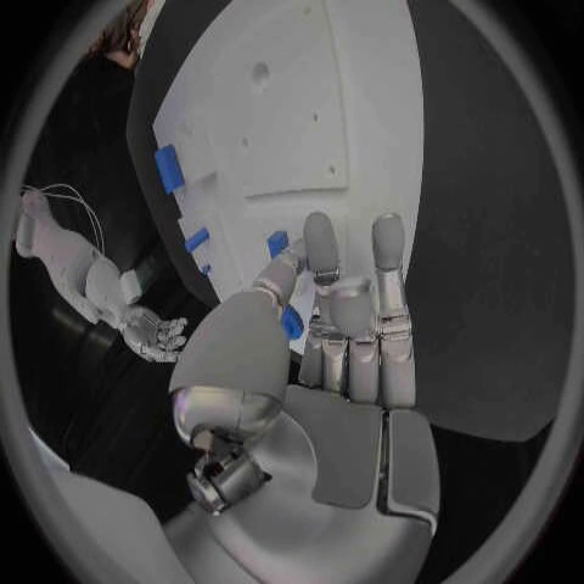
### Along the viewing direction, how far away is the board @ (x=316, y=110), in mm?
around 81 mm

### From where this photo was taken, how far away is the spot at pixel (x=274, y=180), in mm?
around 128 mm

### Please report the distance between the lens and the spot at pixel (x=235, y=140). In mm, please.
around 125 mm

